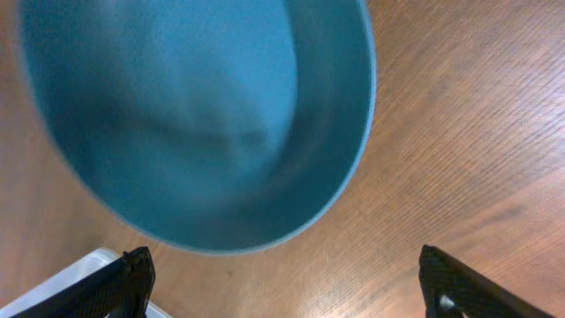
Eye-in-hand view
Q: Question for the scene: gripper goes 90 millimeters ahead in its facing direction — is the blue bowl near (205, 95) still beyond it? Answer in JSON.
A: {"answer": true}
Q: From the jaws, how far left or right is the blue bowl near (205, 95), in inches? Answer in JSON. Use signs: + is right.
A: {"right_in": -2.1}
